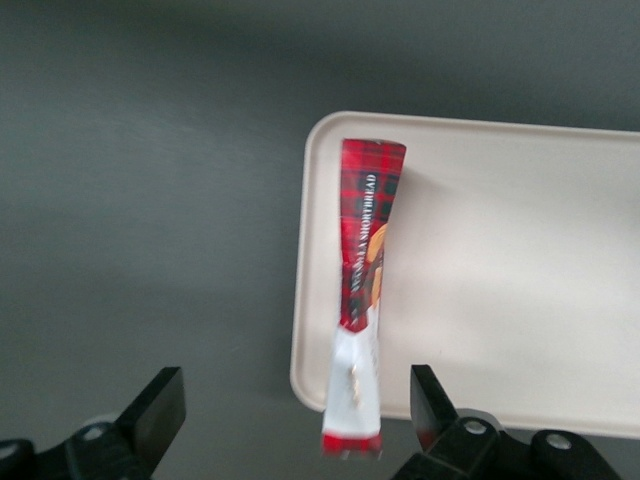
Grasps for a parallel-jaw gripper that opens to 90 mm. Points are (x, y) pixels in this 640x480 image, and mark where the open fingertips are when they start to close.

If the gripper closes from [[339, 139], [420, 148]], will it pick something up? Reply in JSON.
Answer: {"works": false, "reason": "off_balance"}

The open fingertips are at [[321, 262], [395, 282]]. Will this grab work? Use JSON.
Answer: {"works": true}

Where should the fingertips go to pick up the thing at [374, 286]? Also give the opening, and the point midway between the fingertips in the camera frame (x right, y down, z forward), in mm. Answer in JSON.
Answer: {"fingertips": [[322, 291], [393, 297]], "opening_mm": 50, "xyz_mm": [24, 35, 273]}

